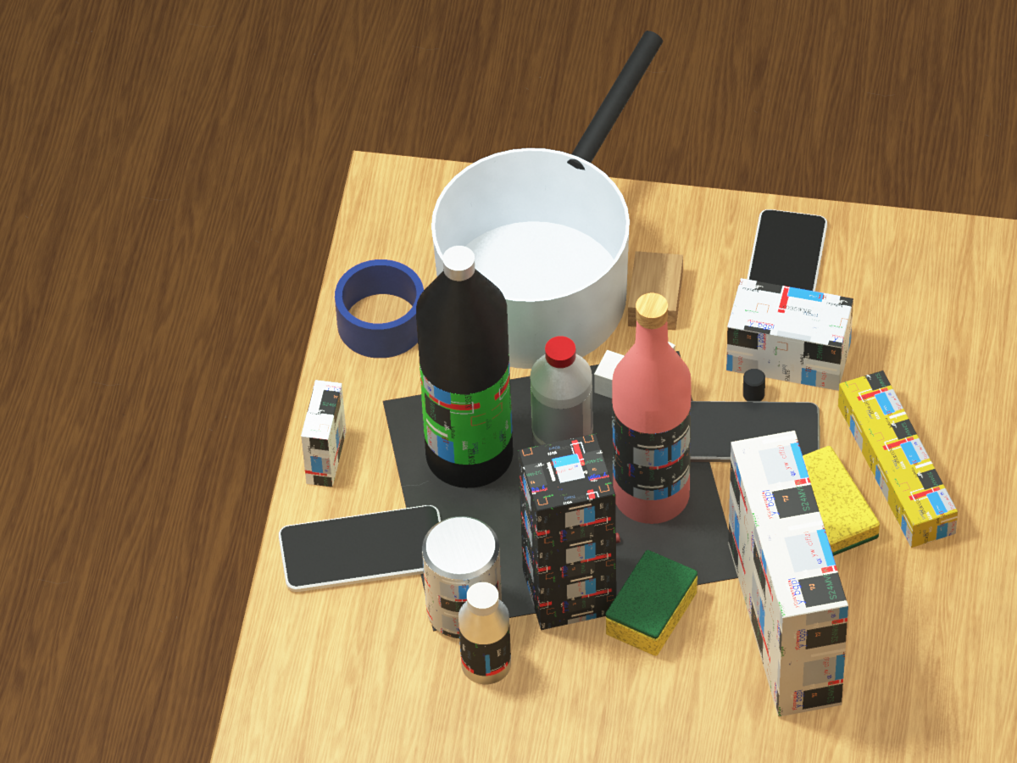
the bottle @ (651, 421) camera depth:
13.4 ft.
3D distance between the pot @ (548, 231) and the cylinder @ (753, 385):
1.0 ft.
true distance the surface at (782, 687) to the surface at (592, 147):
2.1 ft.
